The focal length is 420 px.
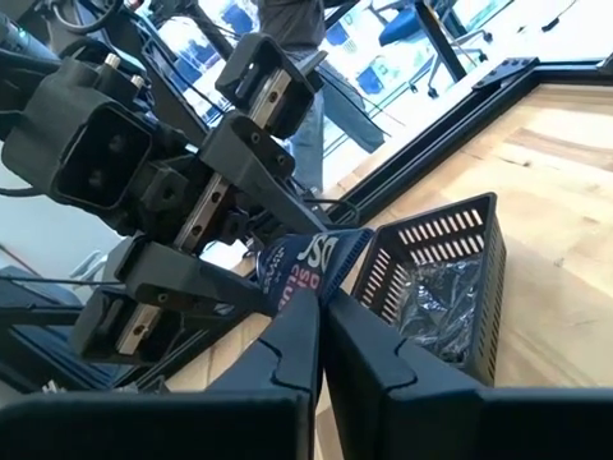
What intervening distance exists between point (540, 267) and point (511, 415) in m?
0.317

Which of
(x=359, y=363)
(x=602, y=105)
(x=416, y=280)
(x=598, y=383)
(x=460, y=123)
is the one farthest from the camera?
(x=460, y=123)

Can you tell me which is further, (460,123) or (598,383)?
(460,123)

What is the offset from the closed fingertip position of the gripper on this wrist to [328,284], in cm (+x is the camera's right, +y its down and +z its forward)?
(0.1, -0.6, -0.9)

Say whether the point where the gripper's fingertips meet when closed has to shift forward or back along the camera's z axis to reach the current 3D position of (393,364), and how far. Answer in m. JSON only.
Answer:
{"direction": "back", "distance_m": 0.044}

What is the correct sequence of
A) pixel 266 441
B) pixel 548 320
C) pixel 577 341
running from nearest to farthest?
pixel 266 441 < pixel 577 341 < pixel 548 320

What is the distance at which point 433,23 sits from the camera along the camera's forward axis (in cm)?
215.1

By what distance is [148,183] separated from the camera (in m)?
0.199

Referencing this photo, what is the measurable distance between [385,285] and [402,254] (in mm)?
41

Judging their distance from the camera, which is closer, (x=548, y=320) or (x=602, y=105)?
(x=548, y=320)

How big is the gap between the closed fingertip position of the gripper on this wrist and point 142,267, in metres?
0.112

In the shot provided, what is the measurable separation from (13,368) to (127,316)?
44.4cm

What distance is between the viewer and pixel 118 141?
0.592 feet

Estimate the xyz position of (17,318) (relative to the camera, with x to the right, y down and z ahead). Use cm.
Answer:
(-36.5, 11.2, 49.7)

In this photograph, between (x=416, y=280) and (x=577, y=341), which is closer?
(x=577, y=341)

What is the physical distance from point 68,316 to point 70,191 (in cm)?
42.3

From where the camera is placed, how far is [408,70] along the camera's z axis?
3267 mm

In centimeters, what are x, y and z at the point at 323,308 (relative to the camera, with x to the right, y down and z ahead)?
(0.4, 1.7, 9.3)

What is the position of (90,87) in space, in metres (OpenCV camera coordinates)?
(-0.093, -0.061, 0.171)

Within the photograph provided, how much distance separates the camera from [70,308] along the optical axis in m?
0.525

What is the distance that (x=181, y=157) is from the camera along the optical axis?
8.08 inches

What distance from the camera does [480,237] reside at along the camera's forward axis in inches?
13.58

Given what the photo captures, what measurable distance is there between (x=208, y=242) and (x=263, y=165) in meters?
0.050

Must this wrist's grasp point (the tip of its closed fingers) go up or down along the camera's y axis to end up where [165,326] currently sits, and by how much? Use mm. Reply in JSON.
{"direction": "down", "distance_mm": 35}

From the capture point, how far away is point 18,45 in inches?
7.71

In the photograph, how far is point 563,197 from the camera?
35.0 centimetres
